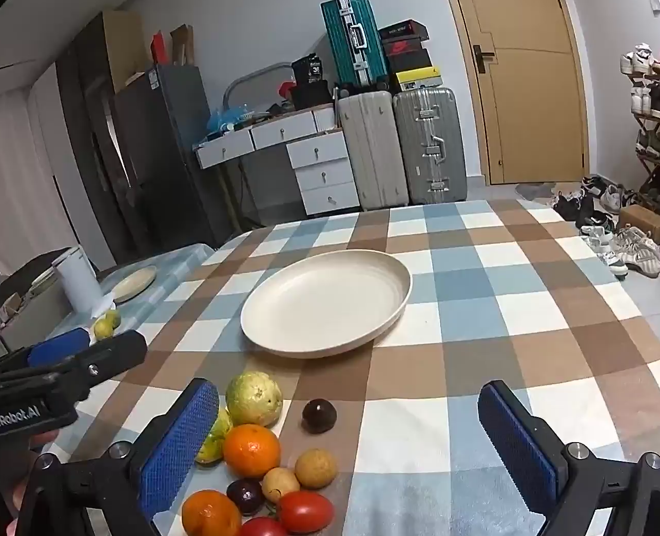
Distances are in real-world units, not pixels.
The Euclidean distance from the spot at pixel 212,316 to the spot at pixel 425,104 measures 160cm.
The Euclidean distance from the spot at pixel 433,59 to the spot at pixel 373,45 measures 58cm.
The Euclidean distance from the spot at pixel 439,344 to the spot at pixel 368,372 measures 7cm.
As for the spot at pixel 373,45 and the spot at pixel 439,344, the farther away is the spot at pixel 373,45.
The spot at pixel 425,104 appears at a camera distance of 150cm.
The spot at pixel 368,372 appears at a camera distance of 27cm.
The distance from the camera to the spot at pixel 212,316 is 43cm.
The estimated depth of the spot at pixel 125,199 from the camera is 226cm.
